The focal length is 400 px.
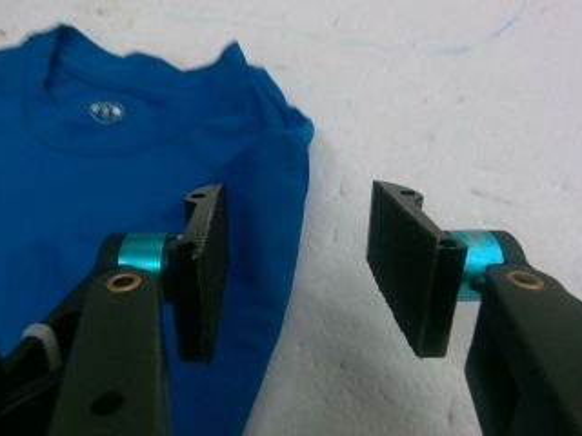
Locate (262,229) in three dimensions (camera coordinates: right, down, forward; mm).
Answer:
(-9, 4, 127)

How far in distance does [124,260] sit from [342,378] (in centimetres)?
6.8

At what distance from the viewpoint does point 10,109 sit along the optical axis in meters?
0.197

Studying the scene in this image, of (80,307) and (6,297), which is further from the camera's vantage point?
(6,297)

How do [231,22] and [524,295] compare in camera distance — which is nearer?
[524,295]

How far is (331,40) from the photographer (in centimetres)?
18.8

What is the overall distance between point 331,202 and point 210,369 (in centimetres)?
6.8

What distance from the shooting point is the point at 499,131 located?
0.479 feet

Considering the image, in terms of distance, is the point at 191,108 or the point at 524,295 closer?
the point at 524,295

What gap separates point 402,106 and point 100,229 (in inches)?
5.02

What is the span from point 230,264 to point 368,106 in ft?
0.286

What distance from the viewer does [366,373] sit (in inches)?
4.35

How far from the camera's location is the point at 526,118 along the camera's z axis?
5.78 inches

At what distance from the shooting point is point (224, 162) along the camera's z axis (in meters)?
0.152

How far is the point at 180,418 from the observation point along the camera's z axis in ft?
0.355

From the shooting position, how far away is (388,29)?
18.5 centimetres

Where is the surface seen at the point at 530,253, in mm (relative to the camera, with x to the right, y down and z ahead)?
(70, 10, 122)

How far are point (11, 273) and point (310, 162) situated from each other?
12.3 centimetres

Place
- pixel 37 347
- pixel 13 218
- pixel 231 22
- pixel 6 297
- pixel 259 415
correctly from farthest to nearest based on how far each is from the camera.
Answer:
pixel 231 22, pixel 13 218, pixel 6 297, pixel 259 415, pixel 37 347

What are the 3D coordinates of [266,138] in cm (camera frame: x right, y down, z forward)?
(-0.9, -3.0, 14.8)

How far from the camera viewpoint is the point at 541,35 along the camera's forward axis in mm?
167

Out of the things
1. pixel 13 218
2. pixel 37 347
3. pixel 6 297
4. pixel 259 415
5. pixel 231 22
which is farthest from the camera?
pixel 231 22

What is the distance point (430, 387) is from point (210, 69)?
15.1 centimetres
